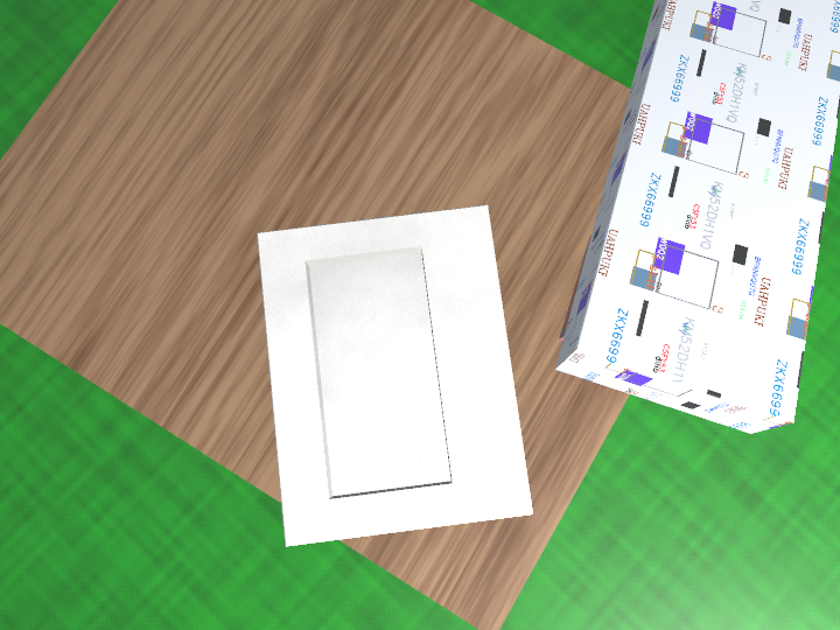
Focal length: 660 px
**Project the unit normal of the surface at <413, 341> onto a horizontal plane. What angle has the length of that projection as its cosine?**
90 degrees.

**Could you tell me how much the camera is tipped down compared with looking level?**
81 degrees.

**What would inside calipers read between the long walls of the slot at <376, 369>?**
5.2 centimetres.

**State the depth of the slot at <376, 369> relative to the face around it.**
1.1 centimetres.

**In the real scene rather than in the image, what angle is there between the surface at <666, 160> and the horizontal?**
10 degrees.

